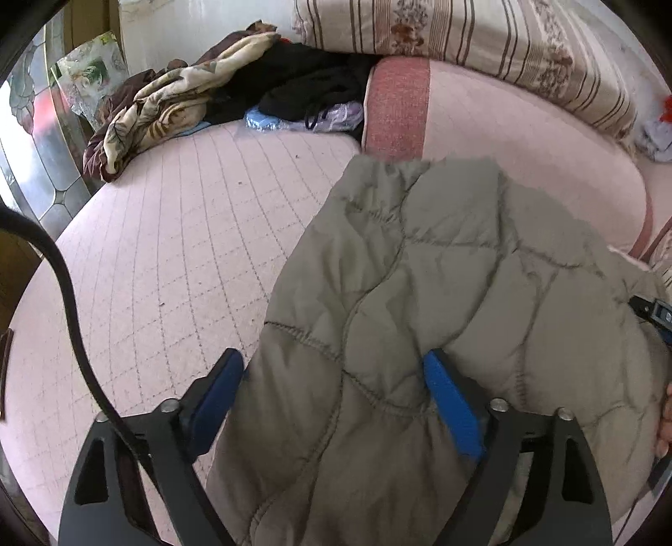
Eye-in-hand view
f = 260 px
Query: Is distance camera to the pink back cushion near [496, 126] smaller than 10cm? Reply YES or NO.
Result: NO
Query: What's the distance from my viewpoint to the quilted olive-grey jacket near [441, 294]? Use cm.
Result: about 13.8cm
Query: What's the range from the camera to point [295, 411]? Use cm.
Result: about 10.6cm
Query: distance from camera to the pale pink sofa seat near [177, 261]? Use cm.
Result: about 24.8cm
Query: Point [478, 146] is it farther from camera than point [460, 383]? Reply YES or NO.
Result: YES
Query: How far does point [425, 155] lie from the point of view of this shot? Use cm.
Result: about 38.4cm
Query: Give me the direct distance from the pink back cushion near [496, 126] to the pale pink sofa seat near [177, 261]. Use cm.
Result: about 50.8cm
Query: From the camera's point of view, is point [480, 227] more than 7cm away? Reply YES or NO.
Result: YES
